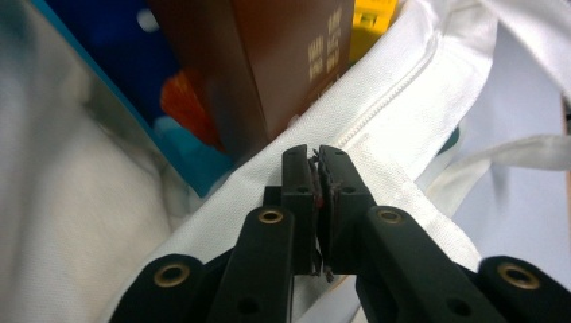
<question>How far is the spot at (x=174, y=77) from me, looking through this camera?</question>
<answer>5.4 inches</answer>
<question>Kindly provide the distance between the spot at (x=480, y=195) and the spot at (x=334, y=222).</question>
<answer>6.8 inches</answer>
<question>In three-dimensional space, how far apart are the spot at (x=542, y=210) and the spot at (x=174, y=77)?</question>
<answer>9.4 inches</answer>
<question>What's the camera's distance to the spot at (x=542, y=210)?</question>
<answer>7.5 inches</answer>
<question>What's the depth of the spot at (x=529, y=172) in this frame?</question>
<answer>8.1 inches</answer>
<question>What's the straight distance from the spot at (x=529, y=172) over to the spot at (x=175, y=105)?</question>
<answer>9.4 inches</answer>
